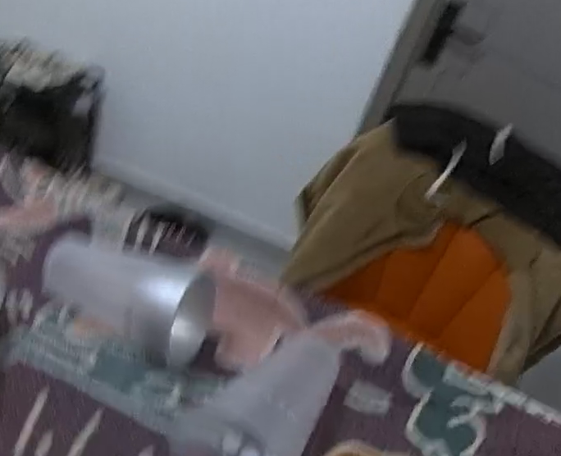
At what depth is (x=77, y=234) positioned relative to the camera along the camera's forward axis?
49.8cm

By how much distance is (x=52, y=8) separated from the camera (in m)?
1.834

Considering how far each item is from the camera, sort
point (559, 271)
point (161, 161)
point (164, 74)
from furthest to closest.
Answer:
point (161, 161), point (164, 74), point (559, 271)

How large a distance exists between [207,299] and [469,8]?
4.512ft

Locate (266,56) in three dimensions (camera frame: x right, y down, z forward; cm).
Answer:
(-6.7, -58.7, 166.4)

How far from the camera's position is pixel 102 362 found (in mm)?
390

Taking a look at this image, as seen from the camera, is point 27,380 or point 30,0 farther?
point 30,0

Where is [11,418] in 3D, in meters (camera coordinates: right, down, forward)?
(-0.206, 0.126, 0.319)

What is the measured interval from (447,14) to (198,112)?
91.8cm

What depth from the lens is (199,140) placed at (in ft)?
6.129

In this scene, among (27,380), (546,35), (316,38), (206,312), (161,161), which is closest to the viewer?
(27,380)

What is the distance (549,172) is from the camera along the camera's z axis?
891 millimetres

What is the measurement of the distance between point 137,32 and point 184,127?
0.425 metres

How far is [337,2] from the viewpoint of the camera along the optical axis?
1522 mm

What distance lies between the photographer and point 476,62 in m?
1.453

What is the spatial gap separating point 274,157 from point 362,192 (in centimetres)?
85.4

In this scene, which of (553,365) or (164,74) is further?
(164,74)

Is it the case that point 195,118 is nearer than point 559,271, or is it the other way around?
point 559,271

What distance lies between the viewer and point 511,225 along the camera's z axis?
901 millimetres

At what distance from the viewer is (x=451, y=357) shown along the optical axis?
98.7cm

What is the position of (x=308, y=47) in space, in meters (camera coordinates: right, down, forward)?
(0.071, -0.603, 1.608)

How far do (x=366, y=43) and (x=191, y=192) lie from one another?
2.822 feet

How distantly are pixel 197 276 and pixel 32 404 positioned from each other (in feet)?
0.537
